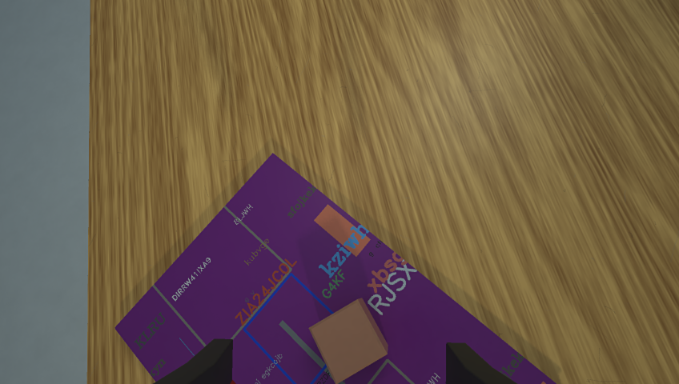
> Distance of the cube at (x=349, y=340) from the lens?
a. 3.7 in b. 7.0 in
b
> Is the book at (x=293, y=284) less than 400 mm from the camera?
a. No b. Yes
b
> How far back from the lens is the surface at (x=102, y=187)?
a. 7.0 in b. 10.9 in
b
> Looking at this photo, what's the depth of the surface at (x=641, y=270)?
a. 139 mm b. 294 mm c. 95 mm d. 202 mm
d
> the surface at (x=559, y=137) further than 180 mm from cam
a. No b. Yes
b
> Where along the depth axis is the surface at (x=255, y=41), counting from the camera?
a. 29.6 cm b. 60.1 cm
a
